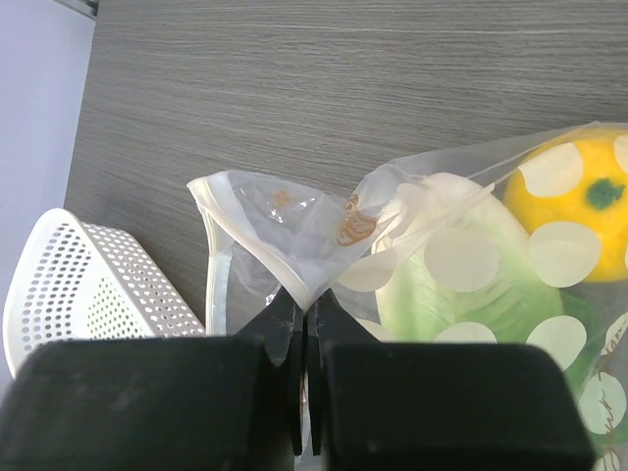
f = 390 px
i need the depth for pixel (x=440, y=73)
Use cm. approximately 29.4 centimeters
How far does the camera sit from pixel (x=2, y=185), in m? approximately 0.575 meters
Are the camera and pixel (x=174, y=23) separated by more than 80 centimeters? no
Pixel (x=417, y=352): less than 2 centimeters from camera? no
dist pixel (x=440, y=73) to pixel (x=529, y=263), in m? approximately 0.163 meters
